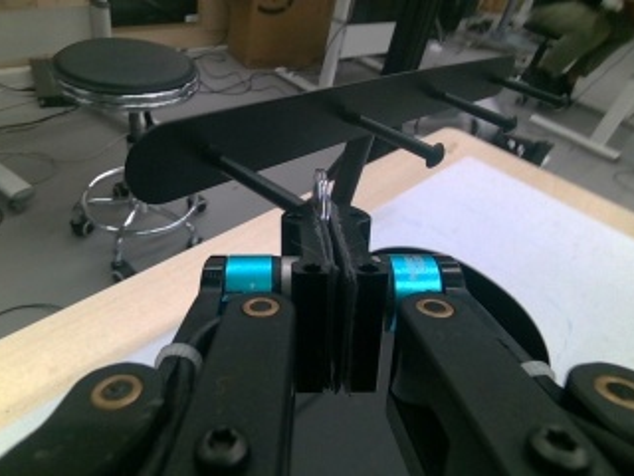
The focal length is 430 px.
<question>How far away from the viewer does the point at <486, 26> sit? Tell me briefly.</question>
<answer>Roughly 12.5 feet.</answer>
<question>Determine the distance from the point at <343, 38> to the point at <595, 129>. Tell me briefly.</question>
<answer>Straight line: 5.4 feet.</answer>
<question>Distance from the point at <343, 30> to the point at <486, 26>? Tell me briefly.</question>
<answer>They're about 7.8 feet apart.</answer>
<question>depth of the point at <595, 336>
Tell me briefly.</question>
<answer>Roughly 1.2 feet from the viewpoint.</answer>
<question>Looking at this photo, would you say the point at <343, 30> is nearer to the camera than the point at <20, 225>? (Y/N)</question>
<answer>N</answer>
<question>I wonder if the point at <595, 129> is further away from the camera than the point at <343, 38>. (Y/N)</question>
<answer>Y</answer>
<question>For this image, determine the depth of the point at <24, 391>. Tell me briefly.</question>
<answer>Estimated at 0.8 feet.</answer>
